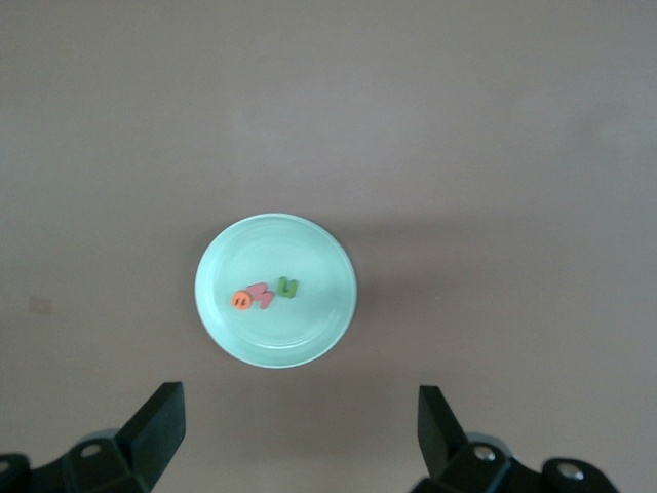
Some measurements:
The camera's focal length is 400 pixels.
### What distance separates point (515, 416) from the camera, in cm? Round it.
54

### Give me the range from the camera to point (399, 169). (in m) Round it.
0.49

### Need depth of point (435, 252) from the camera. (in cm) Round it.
51

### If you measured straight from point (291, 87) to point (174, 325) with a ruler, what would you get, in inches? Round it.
13

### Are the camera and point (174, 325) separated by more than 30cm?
Yes.

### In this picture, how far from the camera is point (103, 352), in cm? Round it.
53

